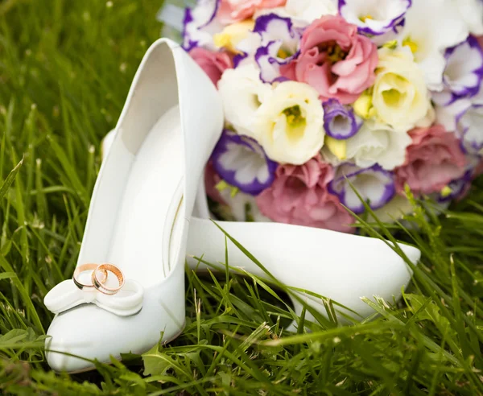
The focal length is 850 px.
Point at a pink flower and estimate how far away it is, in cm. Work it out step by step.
Position in the image: (335, 59)
Edges: (301, 43), (374, 80)
Span in pixels = √((374 − 301)² + (80 − 43)²) = 82 px
Physical span ≈ 5.6 cm
Distance = focal length × physical span / span in pixels = 850 × 5.6 / 82 = 58.0 cm
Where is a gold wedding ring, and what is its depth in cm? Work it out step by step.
Position in the image: (88, 269)
Edges: (72, 279), (106, 270)
Span in pixels = √((106 − 72)² + (279 − 270)²) = 35 px
Physical span ≈ 2.2 cm
Distance = focal length × physical span / span in pixels = 850 × 2.2 / 35 = 53.4 cm
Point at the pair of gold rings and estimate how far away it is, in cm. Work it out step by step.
Position in the image: (99, 278)
Edges: (74, 274), (123, 280)
Span in pixels = √((123 − 74)² + (280 − 274)²) = 49 px
Physical span ≈ 3.1 cm
Distance = focal length × physical span / span in pixels = 850 × 3.1 / 49 = 53.8 cm
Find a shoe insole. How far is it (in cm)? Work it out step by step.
Position in the image: (149, 203)
Edges: (133, 278), (170, 109)
Span in pixels = √((170 − 133)² + (278 − 109)²) = 173 px
Physical span ≈ 12.5 cm
Distance = focal length × physical span / span in pixels = 850 × 12.5 / 173 = 61.4 cm
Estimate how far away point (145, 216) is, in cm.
60.8
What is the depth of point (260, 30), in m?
0.592
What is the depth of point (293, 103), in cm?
58.0
